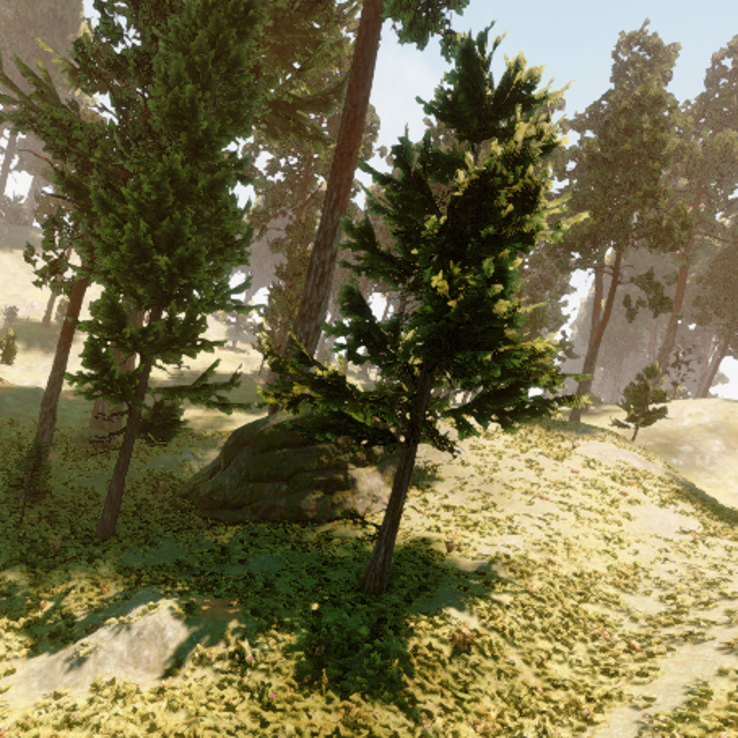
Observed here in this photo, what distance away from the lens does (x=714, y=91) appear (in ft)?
220

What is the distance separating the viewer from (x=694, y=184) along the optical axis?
65.2 m

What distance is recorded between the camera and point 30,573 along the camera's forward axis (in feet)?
54.2

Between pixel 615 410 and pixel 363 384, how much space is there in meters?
30.8

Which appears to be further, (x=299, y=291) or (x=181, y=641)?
(x=299, y=291)

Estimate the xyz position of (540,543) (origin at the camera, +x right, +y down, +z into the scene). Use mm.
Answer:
(6191, 6453, 18980)

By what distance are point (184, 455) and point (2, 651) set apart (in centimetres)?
1899

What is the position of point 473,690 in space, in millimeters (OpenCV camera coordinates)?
(2502, 7758, 12046)

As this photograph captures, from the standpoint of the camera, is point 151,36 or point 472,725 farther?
point 151,36

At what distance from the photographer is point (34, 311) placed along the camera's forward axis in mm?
60334

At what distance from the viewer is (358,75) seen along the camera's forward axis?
25.2 meters

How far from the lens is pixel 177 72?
19.7 metres

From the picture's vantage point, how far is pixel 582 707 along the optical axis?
1146cm

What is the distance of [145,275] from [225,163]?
246 inches

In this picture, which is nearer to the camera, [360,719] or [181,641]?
[360,719]

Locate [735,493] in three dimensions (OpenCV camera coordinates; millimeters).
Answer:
(23222, 8142, 34541)

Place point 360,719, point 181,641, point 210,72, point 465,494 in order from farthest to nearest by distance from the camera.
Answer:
1. point 465,494
2. point 210,72
3. point 181,641
4. point 360,719

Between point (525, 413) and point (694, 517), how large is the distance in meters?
12.1

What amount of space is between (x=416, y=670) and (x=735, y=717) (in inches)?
250

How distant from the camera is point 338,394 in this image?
1391cm

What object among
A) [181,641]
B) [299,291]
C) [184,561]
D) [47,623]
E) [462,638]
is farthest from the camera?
[299,291]

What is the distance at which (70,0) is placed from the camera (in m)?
77.3

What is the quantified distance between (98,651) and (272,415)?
12.6m
